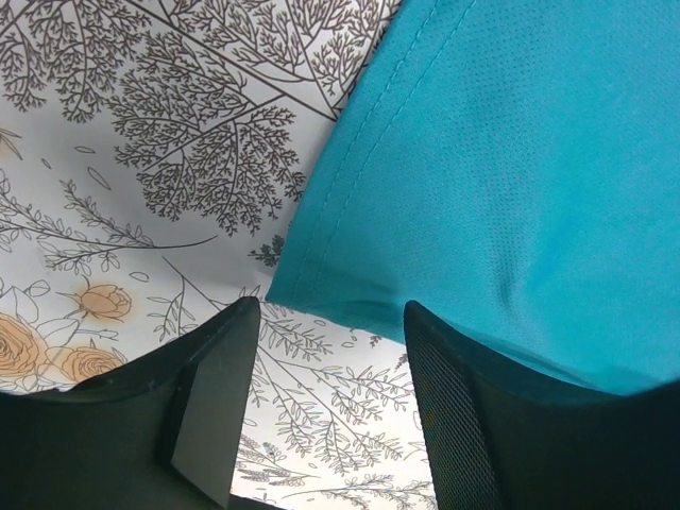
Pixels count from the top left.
Relative to the camera, point (x=475, y=277) sits at a depth of 6.2 inches.
Point (x=128, y=282) lies at roughly 6.2 inches from the camera.
The distance of point (x=284, y=305) from point (x=70, y=219) is about 3.2 inches.
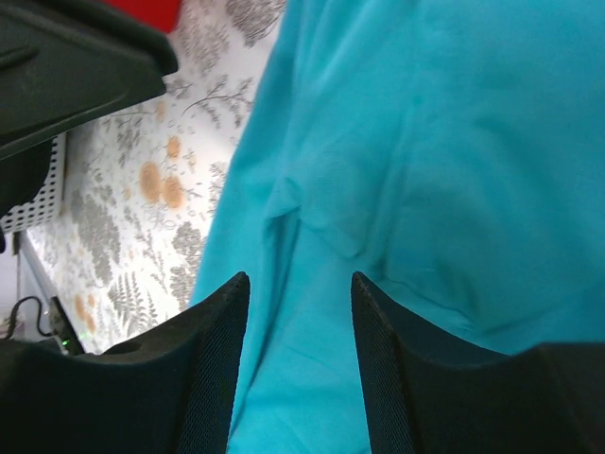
Relative to the camera, point (x=251, y=109) sits at a depth of 9.0 inches.
Point (x=45, y=163) lies at roughly 17.4 inches from the camera.
The distance of point (x=507, y=26) from point (x=512, y=301) is about 4.0 inches.
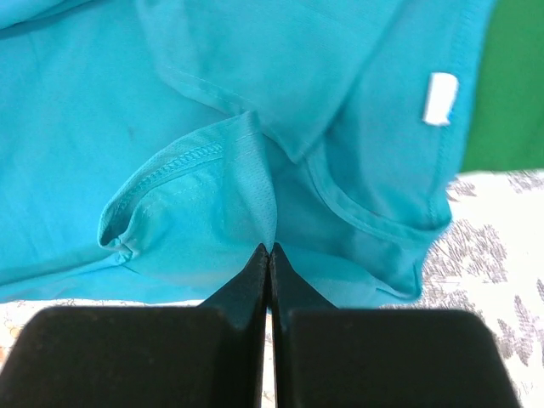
Relative to the camera, point (x=253, y=75) sits at a depth of 7.9 inches.
Point (x=263, y=251) lies at roughly 5.2 inches from the camera.
The distance of point (x=322, y=138) from point (x=263, y=251) is about 3.7 inches.
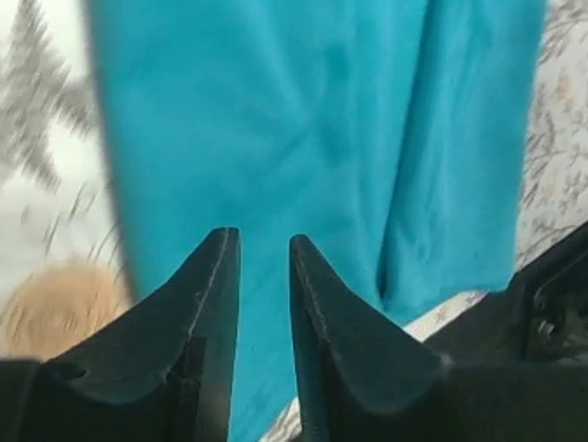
Relative to the camera, point (x=211, y=11) sits at a depth of 7.9 inches.
Point (x=430, y=308) lies at roughly 13.8 inches from the camera.
The distance of point (x=217, y=241) from point (x=430, y=308) is about 9.2 inches.
